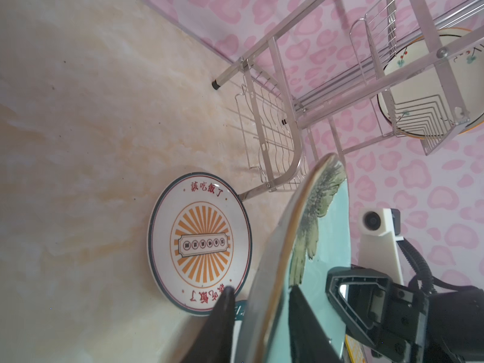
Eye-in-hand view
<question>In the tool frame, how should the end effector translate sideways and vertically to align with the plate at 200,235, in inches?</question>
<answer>Shift 3.3 inches to the left and 4.2 inches down.</answer>
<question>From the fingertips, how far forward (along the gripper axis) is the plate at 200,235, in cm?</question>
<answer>That'd be 16.7 centimetres.</answer>
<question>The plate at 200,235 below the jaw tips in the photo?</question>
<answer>No.</answer>
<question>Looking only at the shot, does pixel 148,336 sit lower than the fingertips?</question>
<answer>Yes.</answer>
